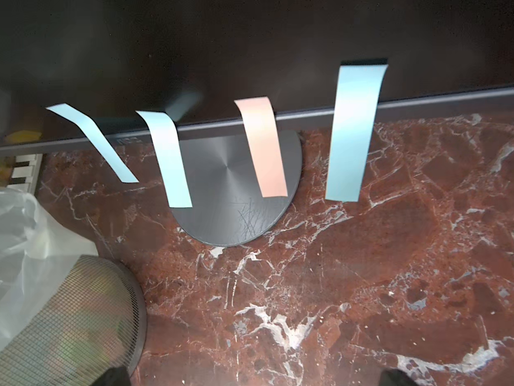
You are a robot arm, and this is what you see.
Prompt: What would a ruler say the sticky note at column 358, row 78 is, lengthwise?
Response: About 6.9 cm

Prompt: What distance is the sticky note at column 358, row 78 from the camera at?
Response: About 12.7 cm

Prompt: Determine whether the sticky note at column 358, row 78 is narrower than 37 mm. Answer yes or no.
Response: Yes

